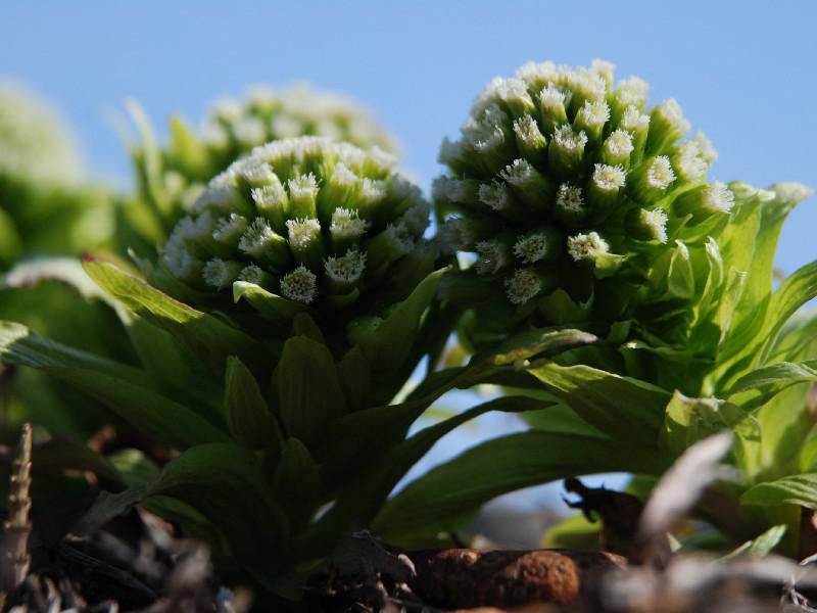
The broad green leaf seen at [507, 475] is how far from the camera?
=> Roughly 35.6 centimetres.
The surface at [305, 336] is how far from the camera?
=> Roughly 32.9 centimetres.
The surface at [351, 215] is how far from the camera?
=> Roughly 34.1 centimetres.
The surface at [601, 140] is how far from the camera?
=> Roughly 33.8 centimetres.
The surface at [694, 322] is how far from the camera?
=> Roughly 34.2 centimetres.
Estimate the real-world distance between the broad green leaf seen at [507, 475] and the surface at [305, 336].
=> Roughly 6.5 centimetres.
